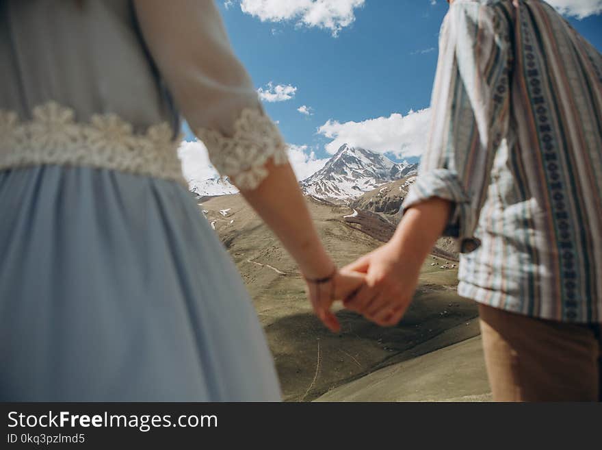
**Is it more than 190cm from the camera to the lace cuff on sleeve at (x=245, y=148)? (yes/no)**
No.

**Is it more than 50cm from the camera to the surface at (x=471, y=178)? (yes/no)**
Yes.

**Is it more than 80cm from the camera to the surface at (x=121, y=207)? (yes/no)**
Yes.

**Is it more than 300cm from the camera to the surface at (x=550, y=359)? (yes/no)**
No.

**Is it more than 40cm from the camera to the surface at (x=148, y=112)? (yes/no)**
Yes.

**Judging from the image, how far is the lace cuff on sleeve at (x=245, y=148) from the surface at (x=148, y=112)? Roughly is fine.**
Estimated: 18cm.

